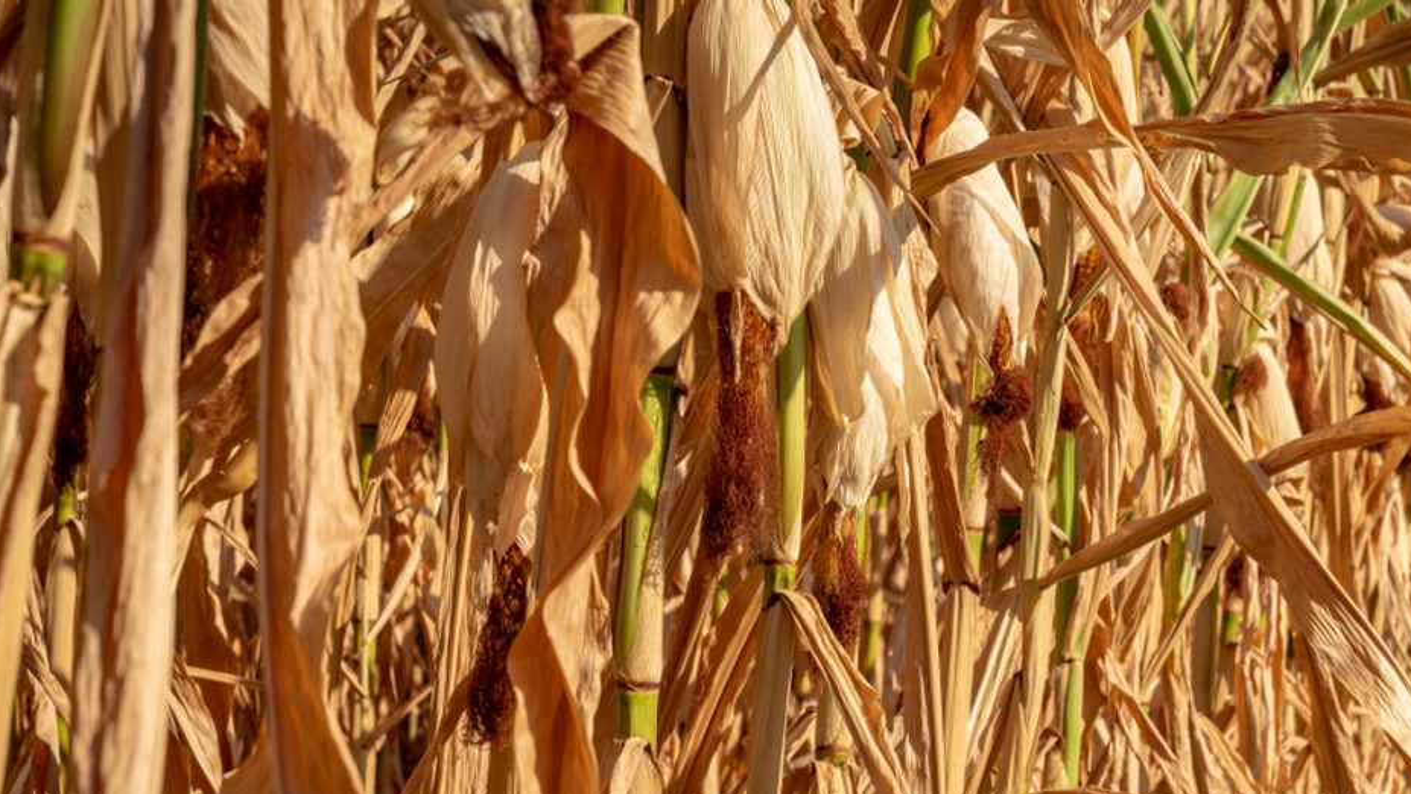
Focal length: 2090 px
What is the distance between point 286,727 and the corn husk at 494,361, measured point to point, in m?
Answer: Looks like 0.274m.
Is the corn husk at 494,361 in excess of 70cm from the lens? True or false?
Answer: True
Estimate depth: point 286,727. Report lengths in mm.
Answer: It's about 993mm away.
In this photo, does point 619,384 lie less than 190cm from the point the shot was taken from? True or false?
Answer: True
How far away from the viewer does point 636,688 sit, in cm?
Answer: Close to 125.3cm.
